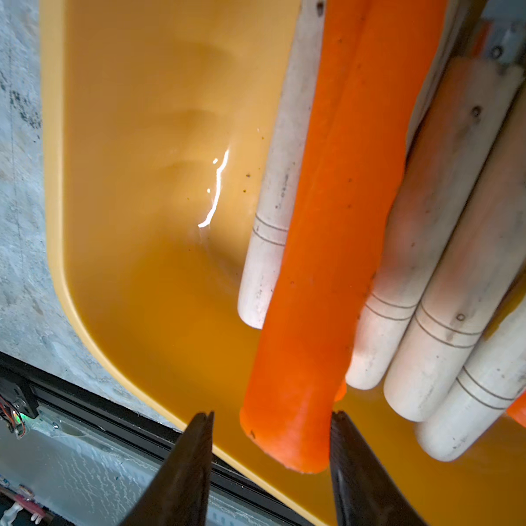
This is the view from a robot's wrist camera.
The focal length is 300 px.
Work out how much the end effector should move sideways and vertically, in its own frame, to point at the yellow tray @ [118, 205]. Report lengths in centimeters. To center the yellow tray @ [118, 205] on the tool axis, the gripper moves 5.4 centimeters left and 5.7 centimeters up.
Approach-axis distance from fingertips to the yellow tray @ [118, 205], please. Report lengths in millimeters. Projected onto the approach axis, the distance from the fingertips to the yellow tray @ [118, 205] comes to 41 millimeters.
